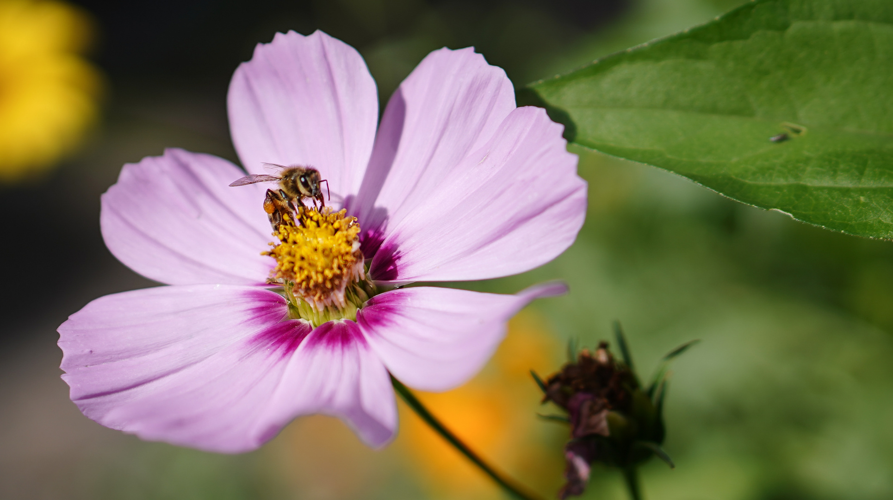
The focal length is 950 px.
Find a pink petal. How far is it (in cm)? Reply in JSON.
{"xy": [209, 368], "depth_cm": 11.3}
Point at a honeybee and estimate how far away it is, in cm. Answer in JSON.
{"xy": [292, 183], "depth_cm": 12.2}
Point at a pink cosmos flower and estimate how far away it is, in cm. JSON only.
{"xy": [402, 235], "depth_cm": 12.1}
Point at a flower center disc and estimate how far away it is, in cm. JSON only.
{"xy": [319, 262], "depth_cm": 12.1}
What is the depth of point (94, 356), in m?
0.114
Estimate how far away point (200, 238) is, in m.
0.129
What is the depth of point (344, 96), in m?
0.123
